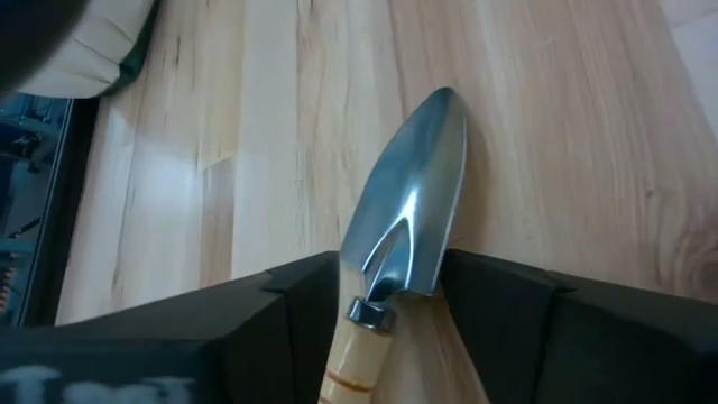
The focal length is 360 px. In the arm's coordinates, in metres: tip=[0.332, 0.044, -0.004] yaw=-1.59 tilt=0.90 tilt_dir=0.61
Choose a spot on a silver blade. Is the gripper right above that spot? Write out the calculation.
Silver blade: pixel (410, 195)
Where the gripper would land: (394, 268)
Gap right in the picture ≈ 0.012 m
Gap up in the picture ≈ 0.018 m
Picture right, in the arm's axes = (cos(yaw), sin(yaw)) = (cos(-1.59), sin(-1.59)) = (-0.019, -1.000)
Picture up, in the arm's axes = (-sin(yaw), cos(yaw)) = (1.000, -0.019)
Move = gap right × picture right + gap up × picture up = 0.012 × (-0.019, -1.000) + 0.018 × (1.000, -0.019) = (0.018, -0.012) m
New position = tip + move = (0.332, 0.044) + (0.018, -0.012) = (0.350, 0.032) m
Length of the move = √(0.018² + (-0.012)²) = 0.022 m
Lined up (within 0.02 m)? 0.022 ≥ 0.02, so no
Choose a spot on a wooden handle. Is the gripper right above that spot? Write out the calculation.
Wooden handle: pixel (359, 359)
Where the gripper would land: (394, 268)
Gap right in the picture ≈ -0.010 m
Gap up in the picture ≈ -0.026 m
Picture right, in the arm's axes = (cos(yaw), sin(yaw)) = (cos(-1.59), sin(-1.59)) = (-0.019, -1.000)
Picture up, in the arm's axes = (-sin(yaw), cos(yaw)) = (1.000, -0.019)
Move = gap right × picture right + gap up × picture up = -0.010 × (-0.019, -1.000) + (-0.026) × (1.000, -0.019) = (-0.026, 0.010) m
New position = tip + move = (0.332, 0.044) + (-0.026, 0.010) = (0.306, 0.054) m
Length of the move = √((-0.026)² + 0.010²) = 0.028 m
Lined up (within 0.02 m)? 0.028 ≥ 0.02, so no
